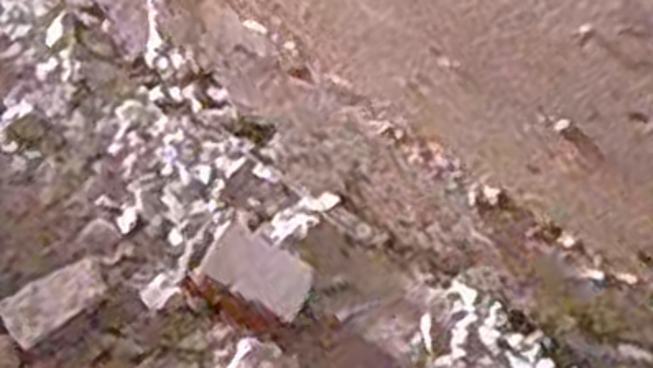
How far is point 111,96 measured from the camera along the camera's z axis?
0.731 m

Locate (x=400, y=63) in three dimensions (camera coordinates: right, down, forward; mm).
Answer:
(34, -56, 538)

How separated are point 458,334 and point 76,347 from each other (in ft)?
0.776

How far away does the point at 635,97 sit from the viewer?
46.3 centimetres

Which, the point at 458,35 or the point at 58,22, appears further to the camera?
the point at 58,22

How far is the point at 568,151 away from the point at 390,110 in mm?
98

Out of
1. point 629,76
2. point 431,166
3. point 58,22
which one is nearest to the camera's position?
point 629,76

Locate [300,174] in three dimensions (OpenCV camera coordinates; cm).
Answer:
(-1.7, -0.6, 72.1)

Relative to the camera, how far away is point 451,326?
714 mm

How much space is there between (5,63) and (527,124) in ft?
1.214

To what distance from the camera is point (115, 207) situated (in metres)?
0.713

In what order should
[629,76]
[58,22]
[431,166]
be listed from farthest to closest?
1. [58,22]
2. [431,166]
3. [629,76]

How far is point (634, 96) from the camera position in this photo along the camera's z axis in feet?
1.518

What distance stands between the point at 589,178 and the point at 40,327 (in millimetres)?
328

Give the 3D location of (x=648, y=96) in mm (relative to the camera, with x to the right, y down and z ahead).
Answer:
(124, -34, 458)

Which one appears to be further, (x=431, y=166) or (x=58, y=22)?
(x=58, y=22)

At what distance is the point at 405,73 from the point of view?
21.32 inches

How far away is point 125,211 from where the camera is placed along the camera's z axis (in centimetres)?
71.4

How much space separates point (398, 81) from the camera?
0.550m

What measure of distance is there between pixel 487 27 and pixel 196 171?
293 mm

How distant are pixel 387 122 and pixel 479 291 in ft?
0.563

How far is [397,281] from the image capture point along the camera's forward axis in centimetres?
72.1

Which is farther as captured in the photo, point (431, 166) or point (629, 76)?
point (431, 166)
